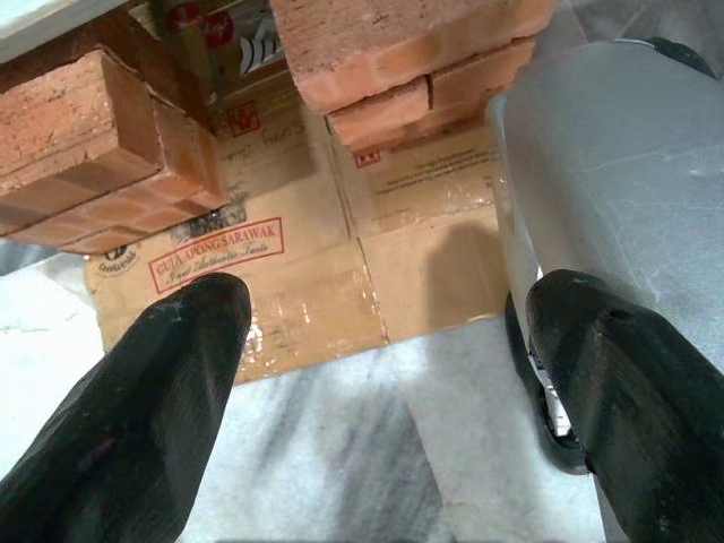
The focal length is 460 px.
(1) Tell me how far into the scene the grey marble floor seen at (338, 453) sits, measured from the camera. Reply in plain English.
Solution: Seen from the camera, the grey marble floor seen at (338, 453) lies at a depth of 0.534 metres.
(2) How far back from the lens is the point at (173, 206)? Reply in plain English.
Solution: Relative to the camera, the point at (173, 206) sits at a depth of 0.529 metres.
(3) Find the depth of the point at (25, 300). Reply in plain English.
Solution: Seen from the camera, the point at (25, 300) lies at a depth of 0.624 metres.
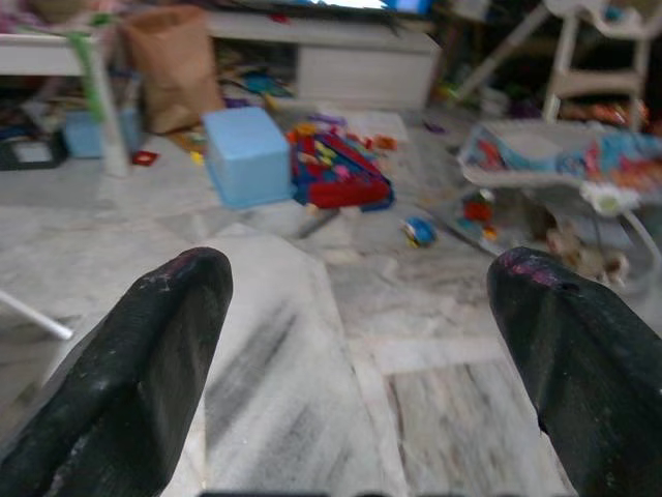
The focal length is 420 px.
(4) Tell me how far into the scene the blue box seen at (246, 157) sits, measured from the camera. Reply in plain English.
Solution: Seen from the camera, the blue box seen at (246, 157) lies at a depth of 1.202 metres.
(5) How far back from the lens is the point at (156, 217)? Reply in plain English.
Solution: Relative to the camera, the point at (156, 217) sits at a depth of 1.224 metres.
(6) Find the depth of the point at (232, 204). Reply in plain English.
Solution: Seen from the camera, the point at (232, 204) lies at a depth of 1.287 metres.
